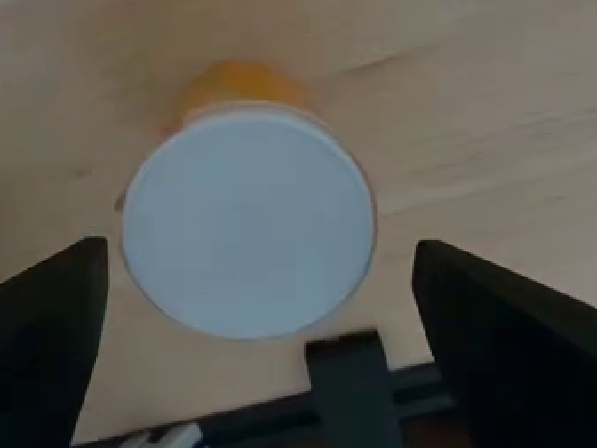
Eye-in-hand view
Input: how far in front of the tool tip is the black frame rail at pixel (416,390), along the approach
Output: 0.060 metres
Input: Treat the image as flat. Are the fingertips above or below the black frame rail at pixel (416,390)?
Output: Above
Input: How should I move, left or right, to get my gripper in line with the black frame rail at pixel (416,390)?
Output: Right
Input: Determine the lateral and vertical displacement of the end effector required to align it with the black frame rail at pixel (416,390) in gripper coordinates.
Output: Right: 0.057 metres, down: 0.080 metres
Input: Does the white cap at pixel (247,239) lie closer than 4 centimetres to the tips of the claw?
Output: Yes
